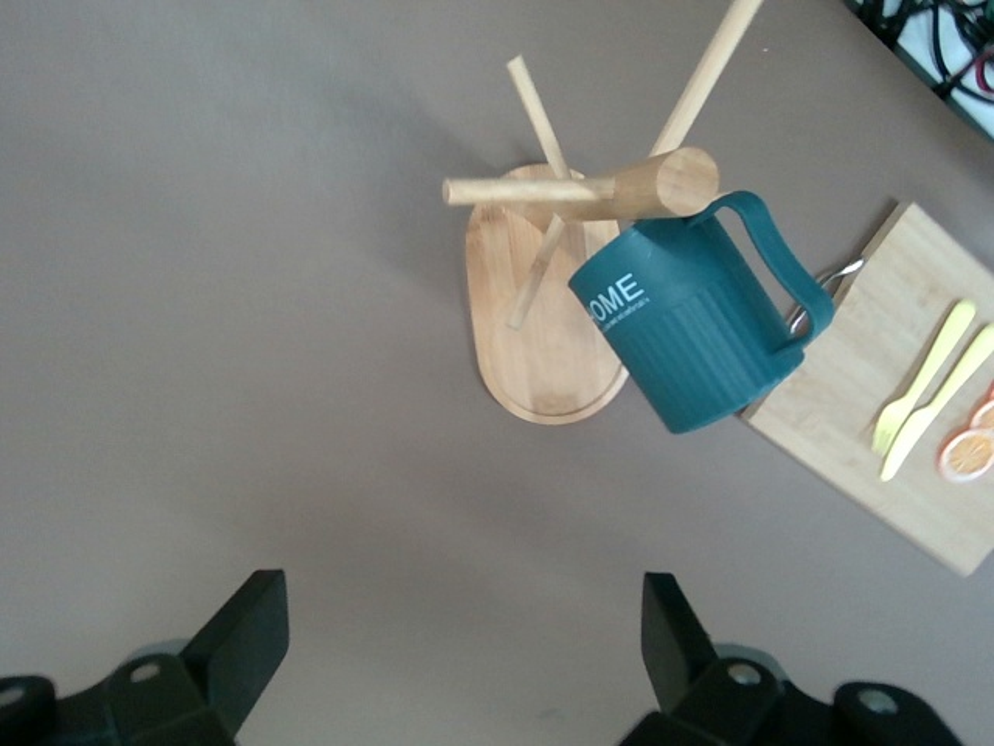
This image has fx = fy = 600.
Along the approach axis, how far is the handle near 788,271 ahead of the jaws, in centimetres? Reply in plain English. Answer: Only counting the approach direction, the handle near 788,271 is forward of the fingertip plane by 10.1 centimetres.
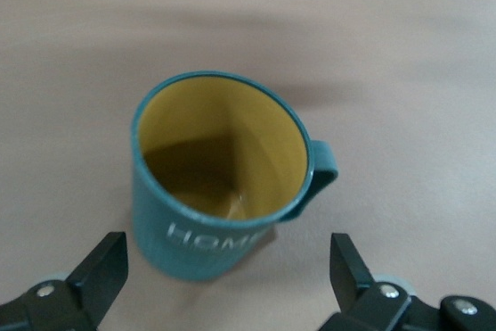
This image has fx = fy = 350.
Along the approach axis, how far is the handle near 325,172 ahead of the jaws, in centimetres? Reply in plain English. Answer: Only counting the approach direction, the handle near 325,172 is forward of the fingertip plane by 1.8 centimetres.
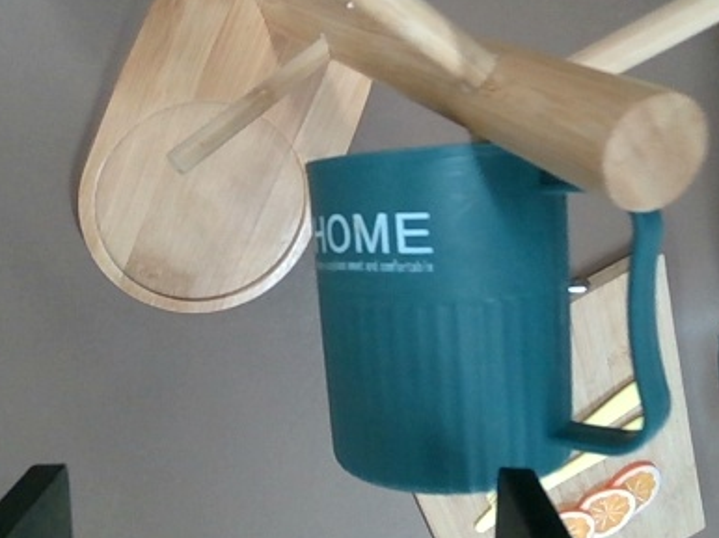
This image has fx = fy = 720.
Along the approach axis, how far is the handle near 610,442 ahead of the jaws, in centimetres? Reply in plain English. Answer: Only counting the approach direction, the handle near 610,442 is forward of the fingertip plane by 3.6 centimetres.
